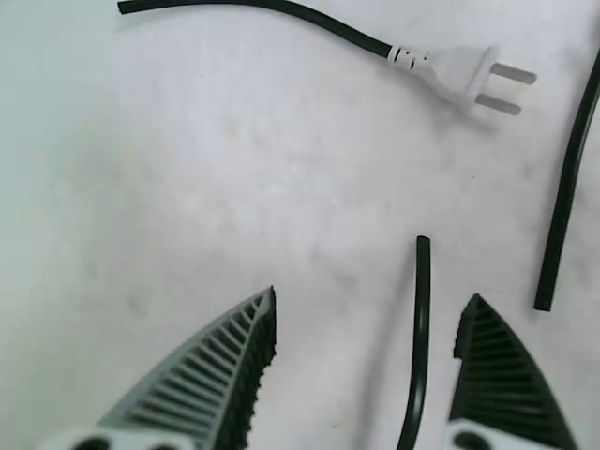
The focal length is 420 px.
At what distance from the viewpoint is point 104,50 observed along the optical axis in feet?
0.673

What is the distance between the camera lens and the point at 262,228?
0.175 m

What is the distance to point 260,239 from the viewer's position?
0.571ft

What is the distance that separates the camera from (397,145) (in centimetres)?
16.9

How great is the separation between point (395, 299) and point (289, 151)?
7.4 cm

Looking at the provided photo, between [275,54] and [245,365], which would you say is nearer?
[245,365]

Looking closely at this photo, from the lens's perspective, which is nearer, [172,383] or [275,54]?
[172,383]

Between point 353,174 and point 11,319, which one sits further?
point 11,319

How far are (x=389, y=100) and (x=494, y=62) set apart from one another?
40mm

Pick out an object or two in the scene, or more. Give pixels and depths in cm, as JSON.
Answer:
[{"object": "table", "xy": [188, 169], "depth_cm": 18.6}]

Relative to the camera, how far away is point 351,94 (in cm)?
17.6

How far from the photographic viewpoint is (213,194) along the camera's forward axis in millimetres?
181

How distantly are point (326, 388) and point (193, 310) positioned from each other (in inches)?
2.43

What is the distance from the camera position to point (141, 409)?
0.268 feet

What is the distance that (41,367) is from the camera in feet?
0.605

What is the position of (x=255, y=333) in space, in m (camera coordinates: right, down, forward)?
(-0.011, 0.027, 0.105)

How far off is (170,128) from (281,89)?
5.3 cm

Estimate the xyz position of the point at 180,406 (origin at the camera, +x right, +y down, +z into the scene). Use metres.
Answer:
(-0.023, 0.036, 0.083)
